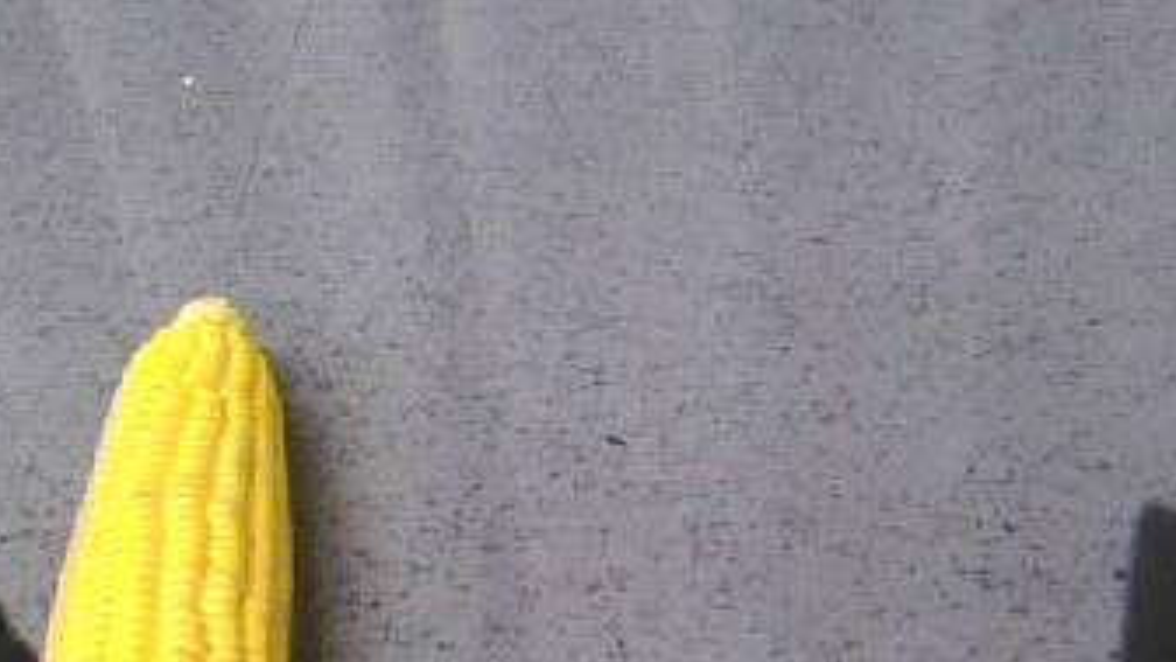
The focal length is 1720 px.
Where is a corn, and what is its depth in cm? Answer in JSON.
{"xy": [169, 625], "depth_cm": 34.0}
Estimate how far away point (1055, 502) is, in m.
0.41
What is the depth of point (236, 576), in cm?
35.6
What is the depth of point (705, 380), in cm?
46.1
